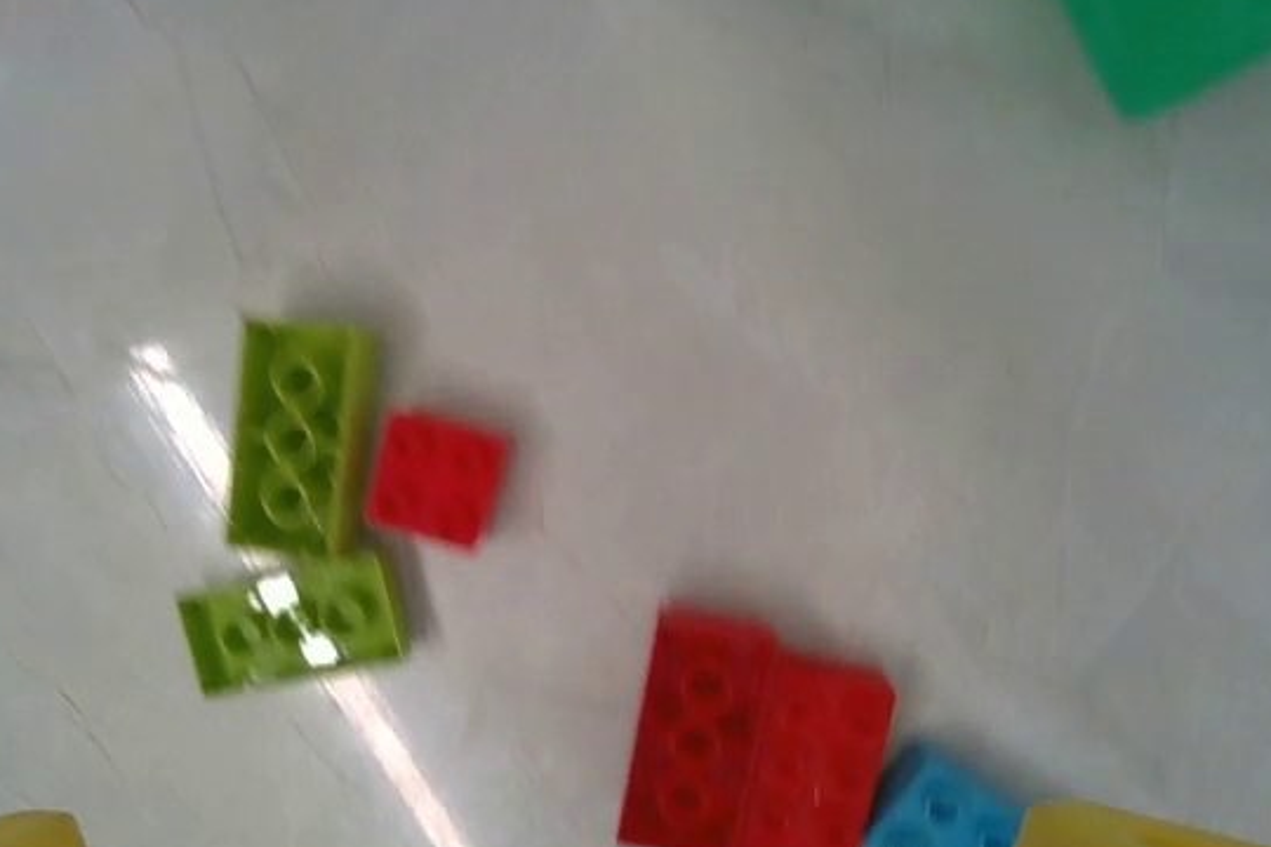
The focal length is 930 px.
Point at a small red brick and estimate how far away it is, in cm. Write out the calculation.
Pixel: (441, 478)
Opposite edges: (378, 463), (500, 496)
Span in pixels = √((500 − 378)² + (496 − 463)²) = 126 px
Actual span ≈ 3.4 cm
Distance from the camera = focal length × actual span ÷ span in pixels = 930 × 3.4 ÷ 126 = 25.1 cm
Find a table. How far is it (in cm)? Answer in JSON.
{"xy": [566, 201], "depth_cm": 24.8}
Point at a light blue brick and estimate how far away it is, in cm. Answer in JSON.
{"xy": [945, 824], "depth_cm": 23.5}
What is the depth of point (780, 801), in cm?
24.2
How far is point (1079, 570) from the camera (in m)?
0.24
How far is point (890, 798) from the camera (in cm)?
24.3
